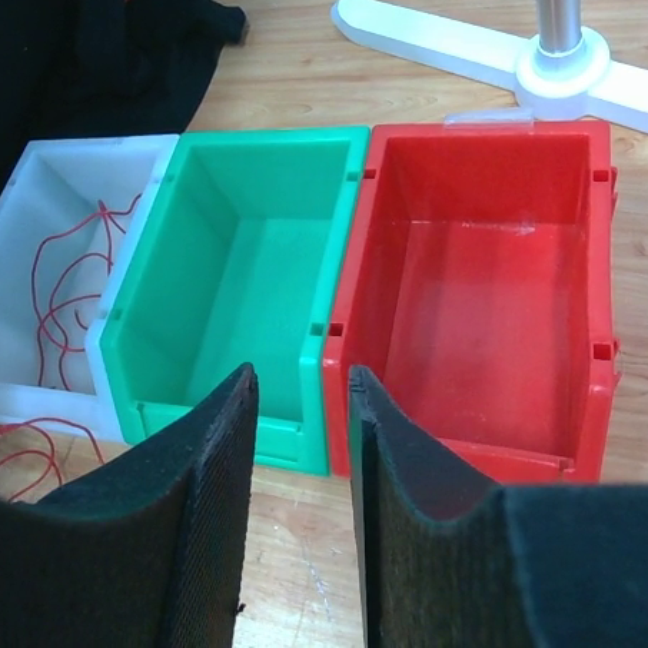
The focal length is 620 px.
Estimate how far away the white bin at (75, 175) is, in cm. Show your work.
Physical size ~ 18.0 cm
Edge pixels: (21, 420), (73, 141)
Size in the image = sqrt((73 - 21)**2 + (420 - 141)**2) = 284 px
Distance = focal length * physical size / size in the image = 620 * 18.0 / 284 = 39.3 cm
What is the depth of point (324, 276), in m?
0.30
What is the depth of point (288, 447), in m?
0.30
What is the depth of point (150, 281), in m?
0.34
